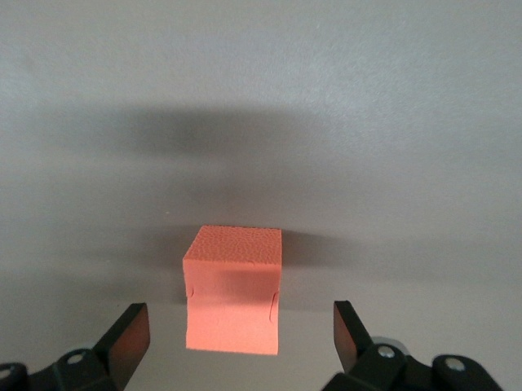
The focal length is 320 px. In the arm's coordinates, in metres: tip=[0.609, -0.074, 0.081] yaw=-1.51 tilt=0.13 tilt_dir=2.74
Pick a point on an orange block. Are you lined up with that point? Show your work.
Orange block: at (231, 262)
Where the gripper would land: (248, 280)
Error right in the image ≈ -0.010 m
Error up in the image ≈ 0.012 m
Image right, in the arm's axes = (cos(yaw), sin(yaw)) = (cos(-1.51), sin(-1.51)) = (0.061, -0.998)
Image up, in the arm's axes = (-sin(yaw), cos(yaw)) = (0.998, 0.061)
Move = error right × image right + error up × image up = -0.010 × (0.061, -0.998) + 0.012 × (0.998, 0.061) = (0.011, 0.011) m
Goal = tip + move = (0.609, -0.074) + (0.011, 0.011) = (0.620, -0.063) m
Distance to move = √(0.011² + 0.011²) = 0.016 m
Lined up (within 0.02 m)? 0.016 < 0.02, so yes
